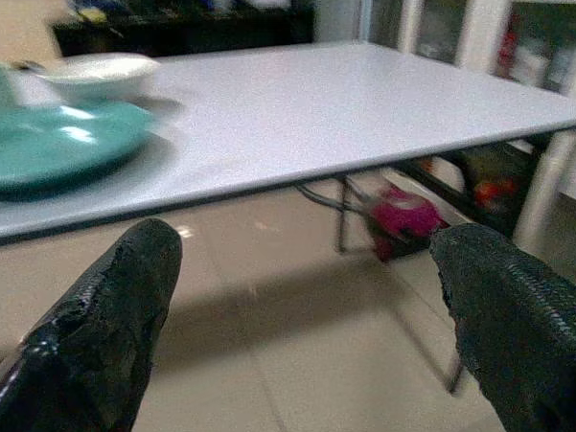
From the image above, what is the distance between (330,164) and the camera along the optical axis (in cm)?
39.5

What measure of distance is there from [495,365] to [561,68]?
3.393ft

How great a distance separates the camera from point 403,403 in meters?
0.840

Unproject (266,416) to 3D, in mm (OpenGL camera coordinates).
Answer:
(-44, -425, -833)

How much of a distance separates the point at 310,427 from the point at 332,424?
0.046m

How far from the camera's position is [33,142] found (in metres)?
0.429

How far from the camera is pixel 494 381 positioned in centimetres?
7.7

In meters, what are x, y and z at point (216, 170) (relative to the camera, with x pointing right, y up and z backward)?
(-0.071, 0.045, -0.388)

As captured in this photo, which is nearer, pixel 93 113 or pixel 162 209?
pixel 162 209

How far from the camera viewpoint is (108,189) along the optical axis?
1.184 feet

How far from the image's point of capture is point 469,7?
3.304ft

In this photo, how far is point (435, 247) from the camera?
10.1 centimetres

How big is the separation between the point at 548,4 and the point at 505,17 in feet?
0.304

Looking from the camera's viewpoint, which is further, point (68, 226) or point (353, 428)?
point (353, 428)

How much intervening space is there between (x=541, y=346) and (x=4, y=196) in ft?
1.317

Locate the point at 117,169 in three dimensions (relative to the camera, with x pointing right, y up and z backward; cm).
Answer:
(-17.2, 4.7, -39.2)

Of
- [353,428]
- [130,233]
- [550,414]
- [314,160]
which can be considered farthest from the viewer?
[353,428]

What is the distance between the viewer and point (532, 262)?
0.242 feet

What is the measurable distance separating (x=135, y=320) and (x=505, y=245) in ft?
0.248

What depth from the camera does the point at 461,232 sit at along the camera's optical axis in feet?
0.303

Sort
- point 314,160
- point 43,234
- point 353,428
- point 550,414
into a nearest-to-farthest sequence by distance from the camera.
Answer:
point 550,414 < point 43,234 < point 314,160 < point 353,428

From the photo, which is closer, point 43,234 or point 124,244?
point 124,244
